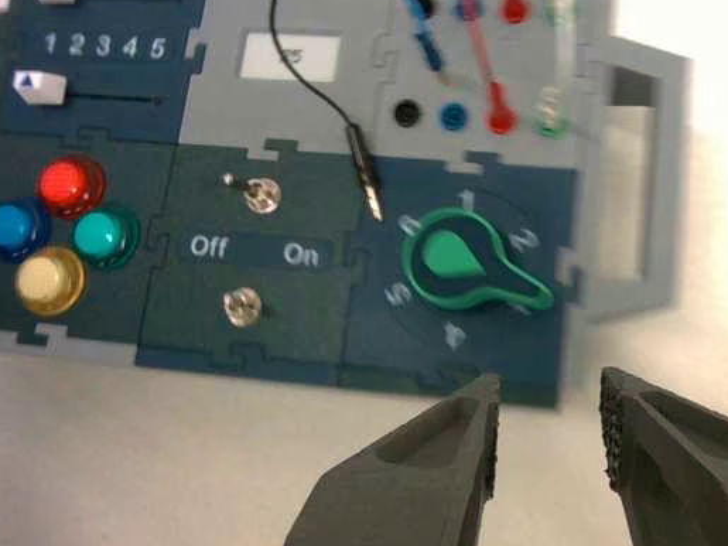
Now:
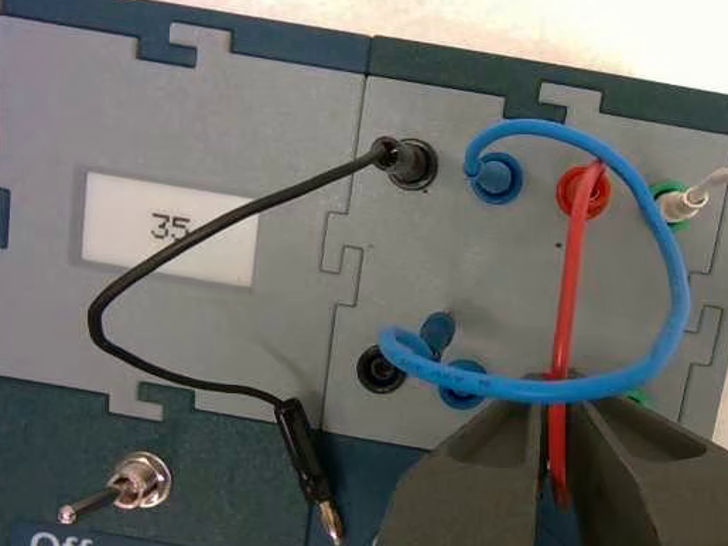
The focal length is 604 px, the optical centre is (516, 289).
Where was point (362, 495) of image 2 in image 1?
[394, 192]
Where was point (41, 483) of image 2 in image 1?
[202, 205]
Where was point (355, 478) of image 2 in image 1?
[390, 182]
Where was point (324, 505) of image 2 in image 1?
[371, 191]
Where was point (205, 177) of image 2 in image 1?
[310, 26]
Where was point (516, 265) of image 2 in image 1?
[481, 51]
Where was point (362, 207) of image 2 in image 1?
[396, 30]
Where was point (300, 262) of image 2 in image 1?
[361, 63]
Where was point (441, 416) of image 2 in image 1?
[440, 137]
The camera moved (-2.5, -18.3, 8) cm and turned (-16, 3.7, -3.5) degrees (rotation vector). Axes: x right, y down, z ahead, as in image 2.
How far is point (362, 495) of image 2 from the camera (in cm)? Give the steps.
Same point in image 1: (394, 192)
Lens distortion: small
Without the rotation = (394, 192) rotated by (16, -3.7, 3.5) degrees = (352, -7)
Shift in y = -7 − 495 = -502 px
Pixels from centre = -7 − 289 = -296 px
Depth = (focal length × move down − pixels from centre × move ahead) / shift = (604 × (-18.3) − (-296) × 8) / (-502) = (-11053.2 − (-2368)) / (-502) = -8685.2 / (-502) = 17.3 cm
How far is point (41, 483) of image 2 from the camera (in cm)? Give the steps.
Same point in image 1: (202, 205)
Lens distortion: small
Without the rotation = (202, 205) rotated by (16, -3.7, 3.5) degrees = (131, -10)
Shift in y = -10 − 483 = -493 px
Pixels from centre = -10 − 289 = -299 px
Depth = (focal length × move down − pixels from centre × move ahead) / shift = (604 × (-18.3) − (-299) × 8) / (-493) = (-11053.2 − (-2392)) / (-493) = -8661.2 / (-493) = 17.6 cm
